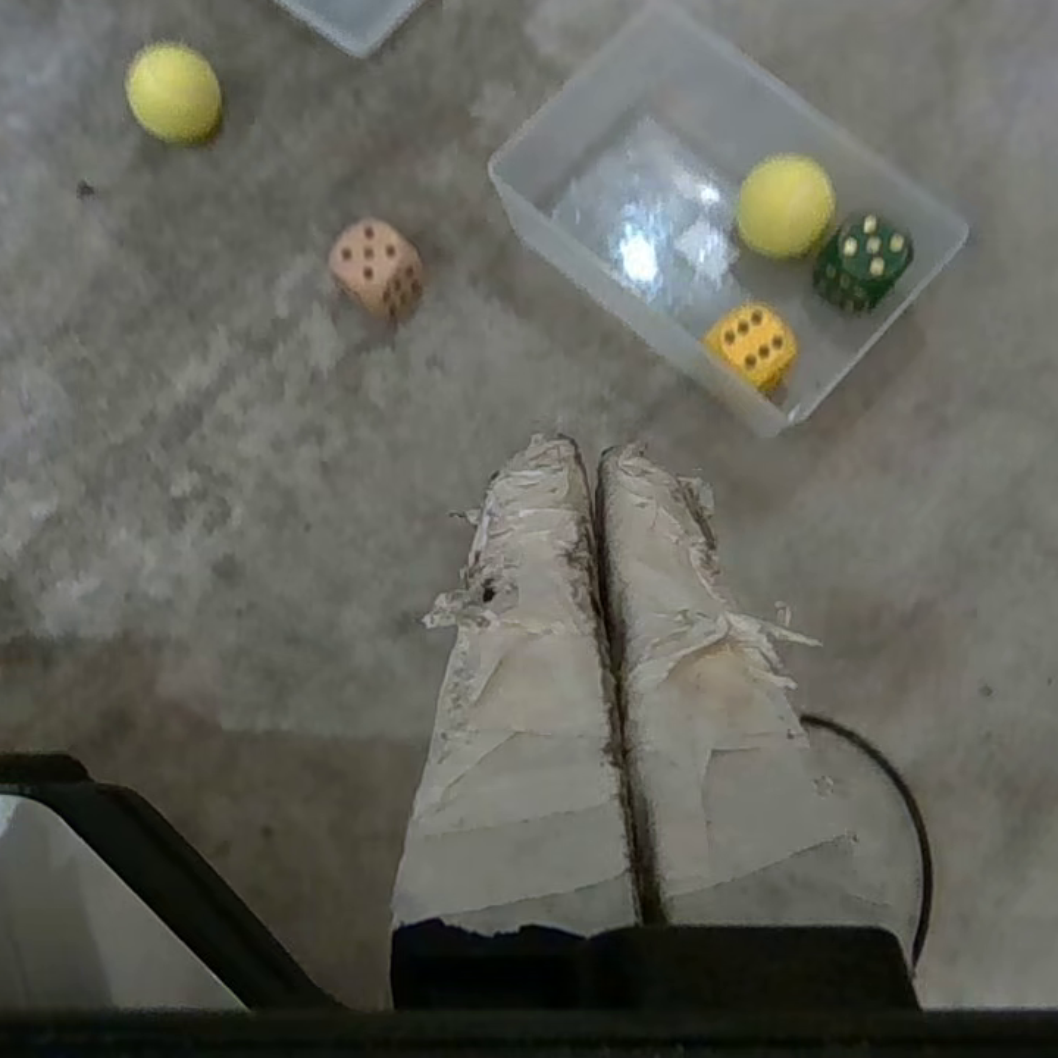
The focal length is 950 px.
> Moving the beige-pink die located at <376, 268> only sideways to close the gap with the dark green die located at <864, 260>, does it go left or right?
right
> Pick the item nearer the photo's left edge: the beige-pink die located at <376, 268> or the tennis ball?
the beige-pink die
